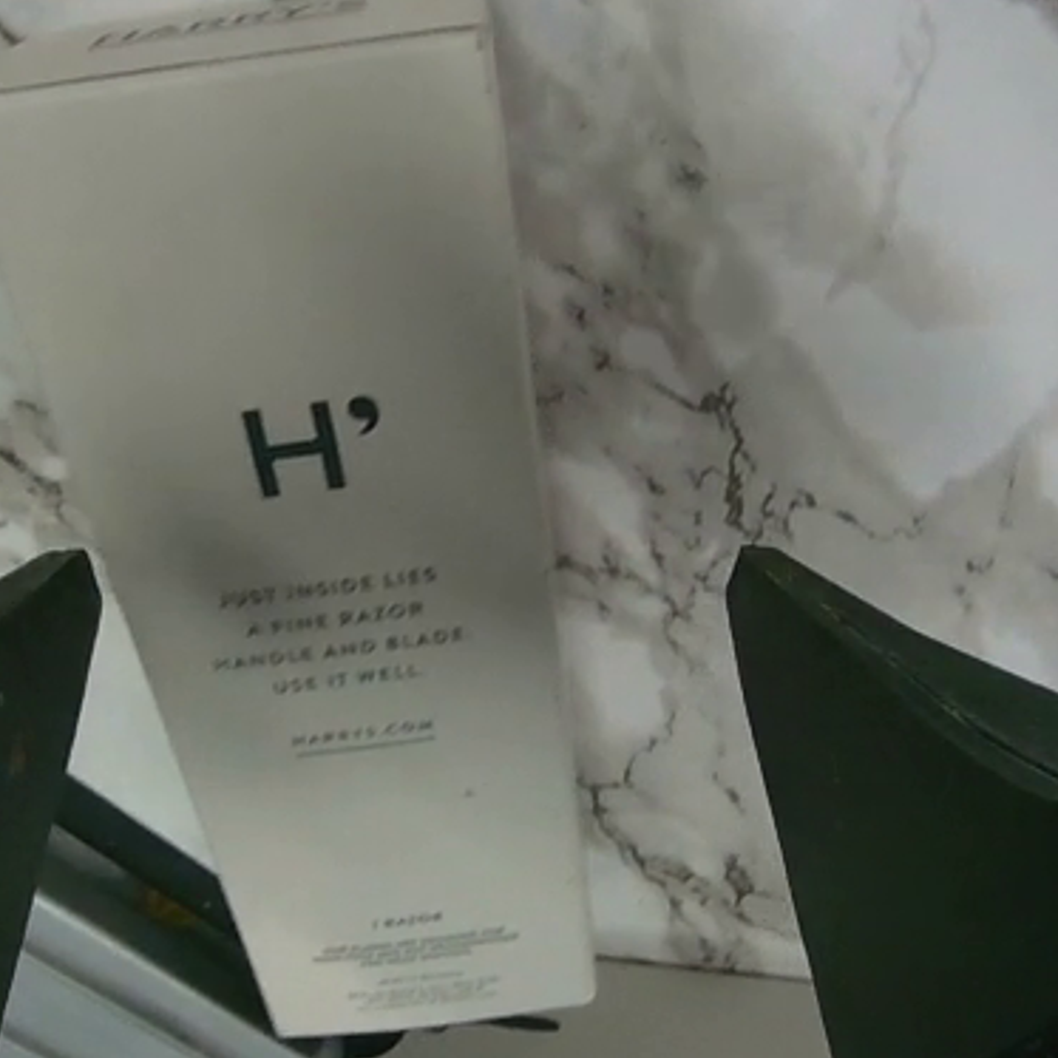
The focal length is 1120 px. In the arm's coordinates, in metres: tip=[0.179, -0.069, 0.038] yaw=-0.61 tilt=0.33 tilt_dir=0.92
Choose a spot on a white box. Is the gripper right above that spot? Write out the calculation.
White box: pixel (248, 208)
Spot straight below the gripper: (407, 575)
Error right in the picture: about -0.016 m
Error up in the picture: about 0.054 m
Picture right, in the arm's axes = (cos(yaw), sin(yaw)) = (cos(-0.61), sin(-0.61)) = (0.820, -0.573)
Picture up, in the arm's axes = (-sin(yaw), cos(yaw)) = (0.573, 0.820)
Move = error right * picture right + error up * picture up = -0.016 * (0.820, -0.573) + 0.054 * (0.573, 0.820) = (0.018, 0.053) m
Goal = tip + move = (0.179, -0.069) + (0.018, 0.053) = (0.197, -0.016) m
Length of the move = sqrt(0.018^2 + 0.053^2) = 0.056 m
Lined up (within 0.02 m)? 0.056 >= 0.02, so no
